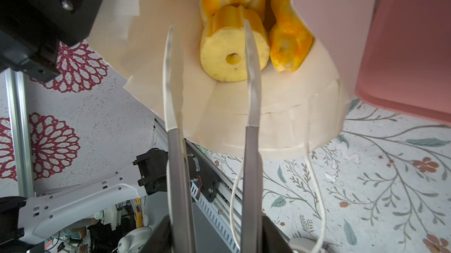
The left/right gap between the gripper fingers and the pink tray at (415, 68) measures 21cm right.
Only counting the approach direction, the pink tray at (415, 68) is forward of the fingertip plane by 12cm.
